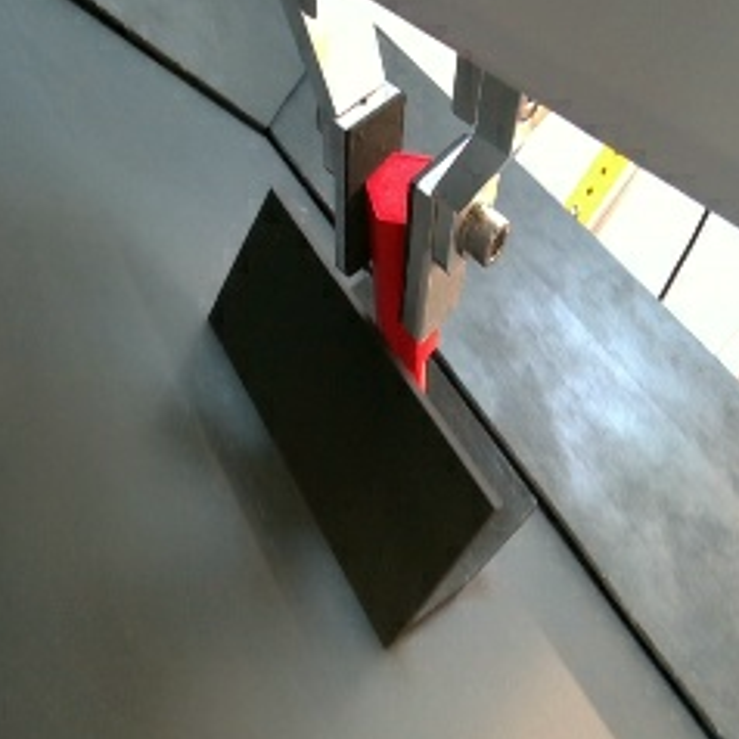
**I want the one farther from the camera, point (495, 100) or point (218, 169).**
point (218, 169)

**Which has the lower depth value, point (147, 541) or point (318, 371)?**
point (147, 541)

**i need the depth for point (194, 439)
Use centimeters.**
14.7

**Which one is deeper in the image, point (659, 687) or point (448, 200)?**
point (659, 687)

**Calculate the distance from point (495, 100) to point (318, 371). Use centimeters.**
9.1

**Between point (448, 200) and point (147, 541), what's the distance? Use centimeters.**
9.1

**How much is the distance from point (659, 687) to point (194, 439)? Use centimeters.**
29.6

